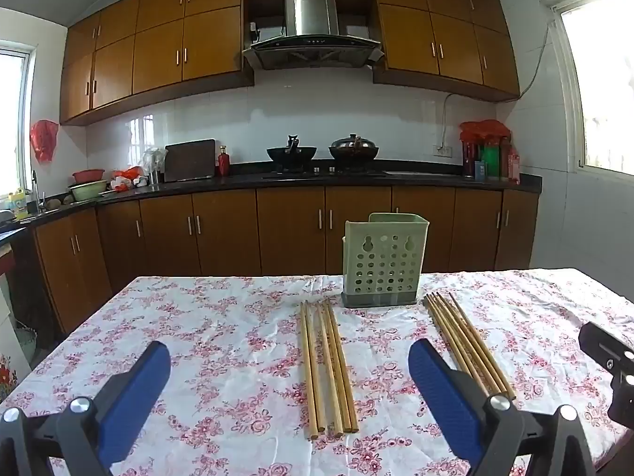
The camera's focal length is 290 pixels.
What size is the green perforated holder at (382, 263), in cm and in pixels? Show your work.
Physical size ≈ 15.7 cm
Edges: (383, 306), (387, 213)
Size in pixels = √((387 - 383)² + (306 - 213)²) = 93 px
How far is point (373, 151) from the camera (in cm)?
164.8
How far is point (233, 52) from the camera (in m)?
1.433
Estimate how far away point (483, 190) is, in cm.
145.2
